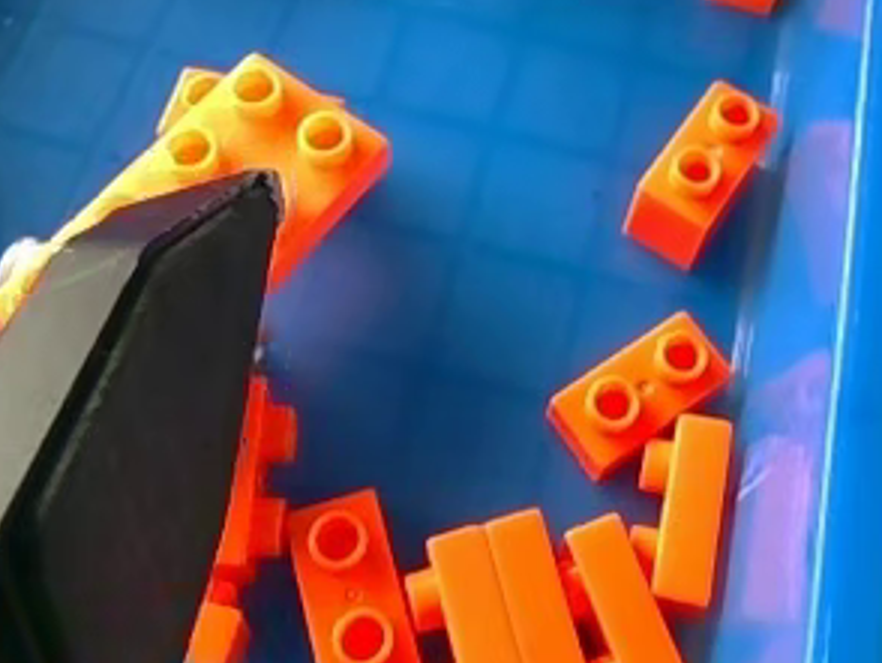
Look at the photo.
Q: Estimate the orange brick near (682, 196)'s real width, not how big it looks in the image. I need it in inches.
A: 0.6 inches
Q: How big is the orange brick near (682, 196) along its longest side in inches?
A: 1.3 inches
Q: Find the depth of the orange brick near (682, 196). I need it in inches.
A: 8.5 inches
